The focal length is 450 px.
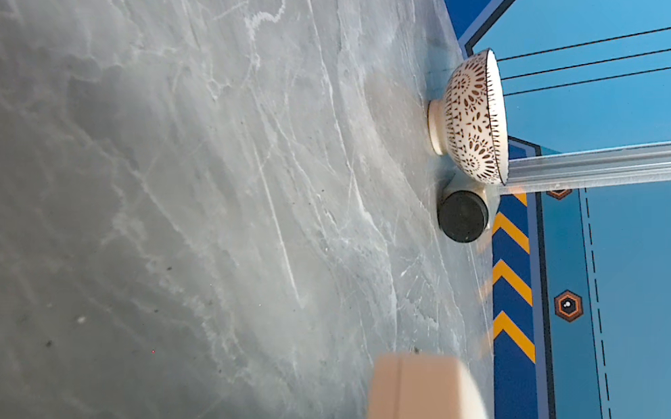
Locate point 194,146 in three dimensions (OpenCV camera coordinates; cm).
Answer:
(-4.3, -1.9, 15.8)

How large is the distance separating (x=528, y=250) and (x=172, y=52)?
69.7 cm

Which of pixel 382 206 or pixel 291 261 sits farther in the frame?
pixel 382 206

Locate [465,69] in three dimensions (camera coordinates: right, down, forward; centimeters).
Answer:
(10.8, -11.0, 36.2)

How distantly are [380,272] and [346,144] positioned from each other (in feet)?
0.257

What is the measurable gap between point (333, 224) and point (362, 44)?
11.4 cm

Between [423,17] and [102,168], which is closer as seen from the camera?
[102,168]

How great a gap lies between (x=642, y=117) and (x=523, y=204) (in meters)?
0.237

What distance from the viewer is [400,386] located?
0.211ft

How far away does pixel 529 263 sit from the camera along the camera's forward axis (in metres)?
0.719

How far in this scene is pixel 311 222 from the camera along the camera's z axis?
0.704 ft

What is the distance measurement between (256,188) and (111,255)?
61mm

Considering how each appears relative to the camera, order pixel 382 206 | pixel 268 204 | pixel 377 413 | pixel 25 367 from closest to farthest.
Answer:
pixel 377 413 → pixel 25 367 → pixel 268 204 → pixel 382 206

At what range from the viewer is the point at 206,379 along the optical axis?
15.6 centimetres

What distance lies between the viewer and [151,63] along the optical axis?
145 mm

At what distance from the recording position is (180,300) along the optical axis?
0.490 feet

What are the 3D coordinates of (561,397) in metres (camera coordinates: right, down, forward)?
(0.335, 0.262, 0.630)

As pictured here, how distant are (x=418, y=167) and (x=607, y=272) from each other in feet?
1.591

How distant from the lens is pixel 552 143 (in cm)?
70.0

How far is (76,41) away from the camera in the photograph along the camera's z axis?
127 mm

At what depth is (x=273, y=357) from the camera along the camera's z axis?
186mm

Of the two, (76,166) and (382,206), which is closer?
(76,166)

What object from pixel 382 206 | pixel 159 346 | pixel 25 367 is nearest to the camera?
pixel 25 367
